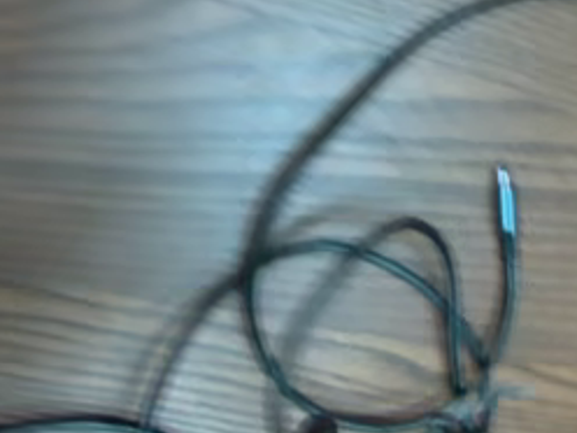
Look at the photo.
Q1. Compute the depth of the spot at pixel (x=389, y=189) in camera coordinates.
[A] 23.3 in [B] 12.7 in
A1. B

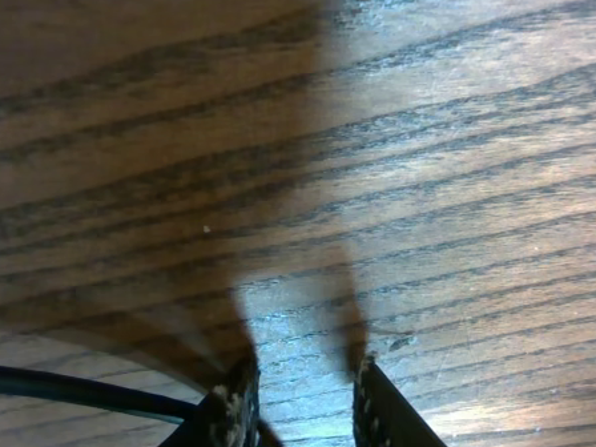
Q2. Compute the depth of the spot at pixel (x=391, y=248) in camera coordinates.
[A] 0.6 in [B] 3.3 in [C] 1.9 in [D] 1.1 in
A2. B

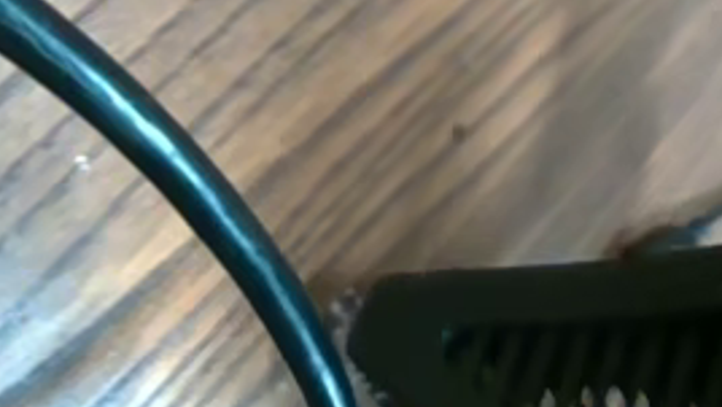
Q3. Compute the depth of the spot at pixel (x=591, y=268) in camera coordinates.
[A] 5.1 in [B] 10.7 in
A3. A

